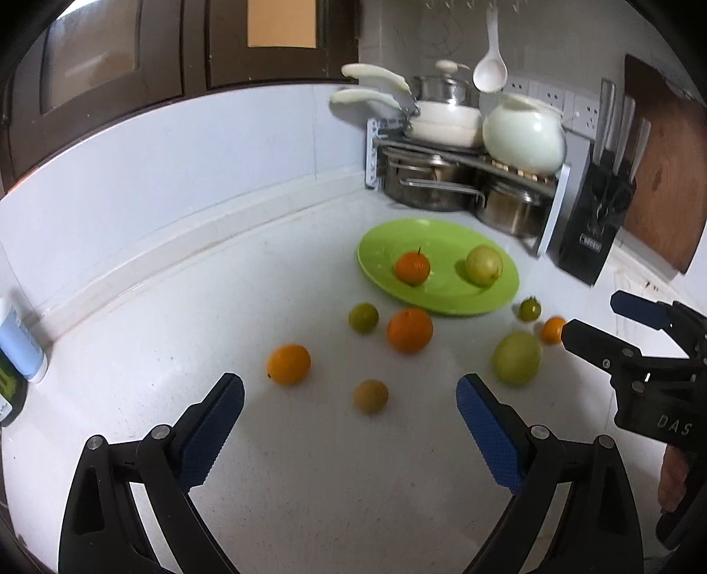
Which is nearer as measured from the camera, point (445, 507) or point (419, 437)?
point (445, 507)

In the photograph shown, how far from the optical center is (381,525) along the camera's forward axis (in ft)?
0.43

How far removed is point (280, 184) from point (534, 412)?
1.644ft

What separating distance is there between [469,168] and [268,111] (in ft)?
1.24

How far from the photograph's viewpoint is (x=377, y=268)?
1.050 ft

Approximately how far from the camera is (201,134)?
302mm

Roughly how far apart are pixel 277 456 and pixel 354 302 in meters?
0.18

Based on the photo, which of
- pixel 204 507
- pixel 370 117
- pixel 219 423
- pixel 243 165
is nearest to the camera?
pixel 219 423

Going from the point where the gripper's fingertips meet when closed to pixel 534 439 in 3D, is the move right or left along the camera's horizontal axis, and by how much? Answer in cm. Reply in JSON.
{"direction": "right", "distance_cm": 5.4}

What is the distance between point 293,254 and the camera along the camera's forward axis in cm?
37.4

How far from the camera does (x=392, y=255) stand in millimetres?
360

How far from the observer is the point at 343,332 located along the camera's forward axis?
26.6 centimetres

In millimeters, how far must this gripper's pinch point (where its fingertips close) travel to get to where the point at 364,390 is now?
71

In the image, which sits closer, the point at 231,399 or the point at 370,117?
the point at 231,399

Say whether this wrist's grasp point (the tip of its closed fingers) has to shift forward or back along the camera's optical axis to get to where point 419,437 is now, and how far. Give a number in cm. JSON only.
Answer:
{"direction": "forward", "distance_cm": 5.2}

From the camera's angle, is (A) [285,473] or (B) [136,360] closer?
(A) [285,473]

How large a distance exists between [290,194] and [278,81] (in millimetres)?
239

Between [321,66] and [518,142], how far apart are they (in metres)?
0.42

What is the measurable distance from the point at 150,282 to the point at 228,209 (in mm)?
172

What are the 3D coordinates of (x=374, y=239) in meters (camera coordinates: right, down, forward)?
(0.032, -0.085, 0.374)

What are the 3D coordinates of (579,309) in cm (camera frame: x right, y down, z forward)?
(32.5, 1.5, 28.6)

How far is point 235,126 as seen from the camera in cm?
33.3

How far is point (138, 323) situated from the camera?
0.870ft

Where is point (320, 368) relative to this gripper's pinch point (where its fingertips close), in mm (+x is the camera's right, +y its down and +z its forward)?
(-27, 26, 102)

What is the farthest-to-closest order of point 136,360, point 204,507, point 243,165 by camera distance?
point 243,165 → point 136,360 → point 204,507

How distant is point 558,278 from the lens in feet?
1.12

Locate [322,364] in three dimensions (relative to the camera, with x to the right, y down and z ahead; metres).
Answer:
(-0.025, 0.058, 0.237)
